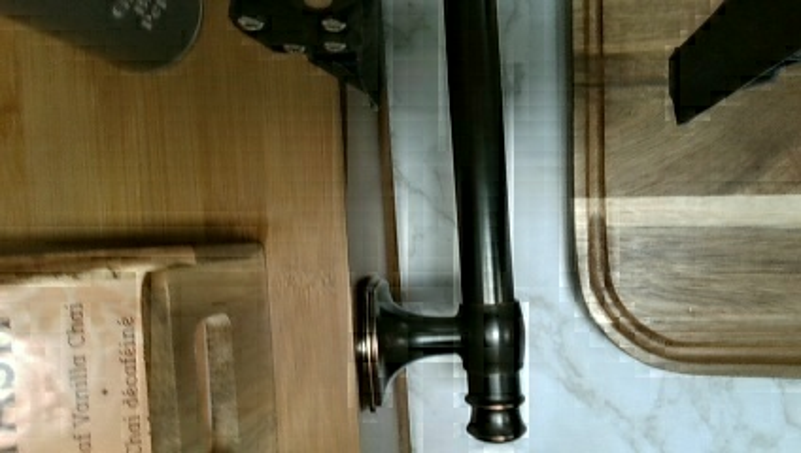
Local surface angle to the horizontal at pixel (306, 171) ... 1 deg
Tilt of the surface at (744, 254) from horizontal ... 0 deg
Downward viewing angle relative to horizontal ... 83 deg
